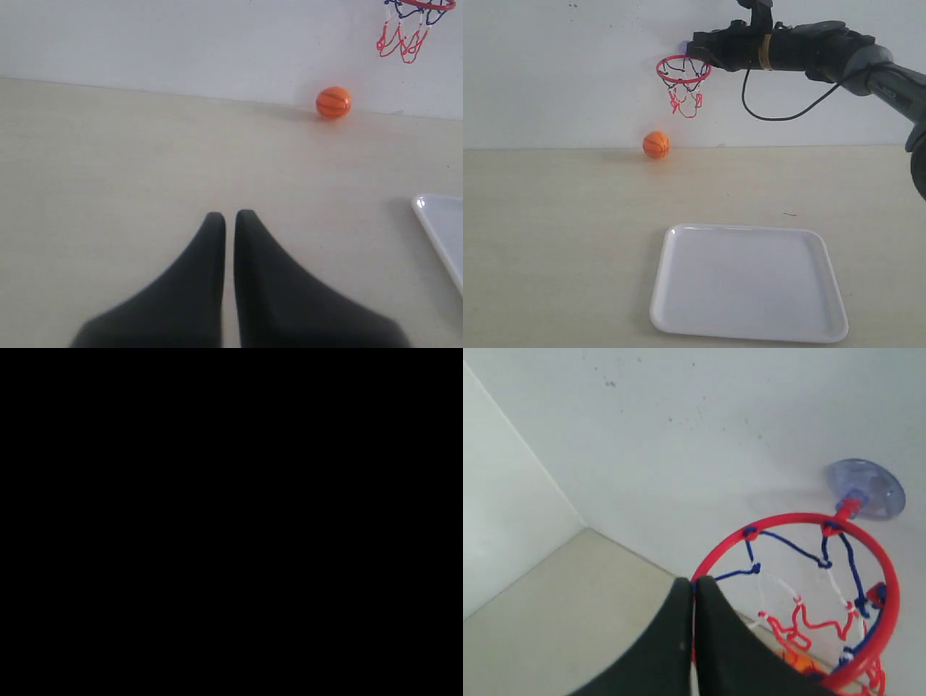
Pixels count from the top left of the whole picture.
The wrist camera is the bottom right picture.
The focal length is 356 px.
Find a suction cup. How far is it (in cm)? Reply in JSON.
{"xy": [865, 486], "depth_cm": 18.8}
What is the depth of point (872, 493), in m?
0.188
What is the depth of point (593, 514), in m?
0.688
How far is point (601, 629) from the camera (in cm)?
54.1
